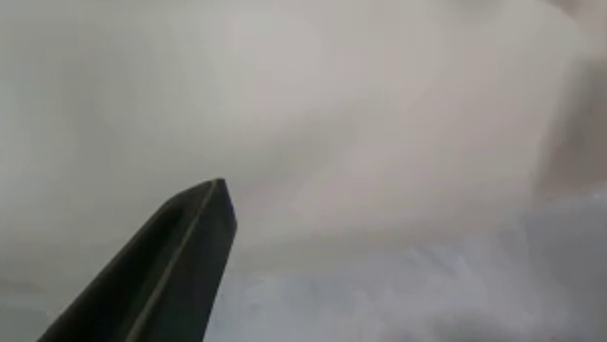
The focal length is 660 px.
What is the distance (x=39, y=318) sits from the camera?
0.598m

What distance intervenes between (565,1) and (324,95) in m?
0.111

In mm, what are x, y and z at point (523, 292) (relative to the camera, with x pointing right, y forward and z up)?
(246, 704, -136)

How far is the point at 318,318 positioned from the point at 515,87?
0.467 meters

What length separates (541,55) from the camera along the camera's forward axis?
0.991 feet

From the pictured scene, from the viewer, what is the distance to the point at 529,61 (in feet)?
1.005

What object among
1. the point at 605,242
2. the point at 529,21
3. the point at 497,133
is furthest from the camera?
the point at 605,242

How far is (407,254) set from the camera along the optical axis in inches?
29.12

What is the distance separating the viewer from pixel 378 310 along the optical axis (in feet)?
2.388

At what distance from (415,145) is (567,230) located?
1.385 feet

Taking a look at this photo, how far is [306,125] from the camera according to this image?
328mm

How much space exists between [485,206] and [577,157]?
0.498 ft

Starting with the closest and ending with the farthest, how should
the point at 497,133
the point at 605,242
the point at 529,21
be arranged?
the point at 529,21 < the point at 497,133 < the point at 605,242

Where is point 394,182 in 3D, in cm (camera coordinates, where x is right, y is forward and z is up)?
(6.0, 42.9, -0.7)

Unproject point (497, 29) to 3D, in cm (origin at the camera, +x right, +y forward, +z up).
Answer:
(8.1, 27.1, 5.9)

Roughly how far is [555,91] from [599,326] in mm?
438

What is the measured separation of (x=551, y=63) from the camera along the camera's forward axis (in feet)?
1.028

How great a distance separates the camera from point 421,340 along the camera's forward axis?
71.1cm

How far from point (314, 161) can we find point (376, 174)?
0.054 metres

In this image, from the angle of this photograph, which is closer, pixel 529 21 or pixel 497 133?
pixel 529 21

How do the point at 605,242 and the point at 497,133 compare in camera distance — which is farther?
the point at 605,242

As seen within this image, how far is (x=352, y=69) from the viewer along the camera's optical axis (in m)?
0.283
